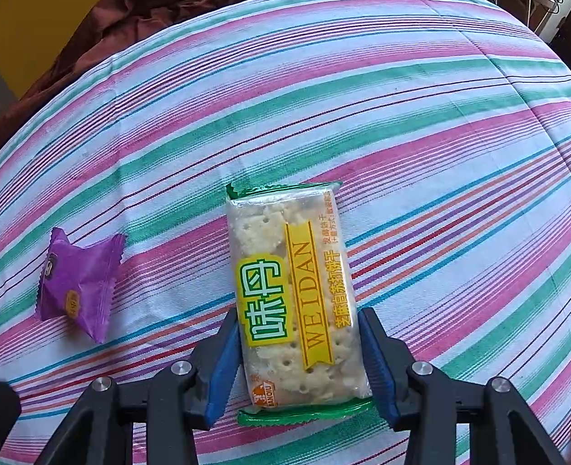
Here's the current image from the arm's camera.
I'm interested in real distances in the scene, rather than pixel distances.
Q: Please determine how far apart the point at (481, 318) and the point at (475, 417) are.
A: 7.5 cm
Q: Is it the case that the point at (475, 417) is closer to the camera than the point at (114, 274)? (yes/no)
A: Yes
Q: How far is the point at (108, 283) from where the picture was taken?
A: 12.1 cm
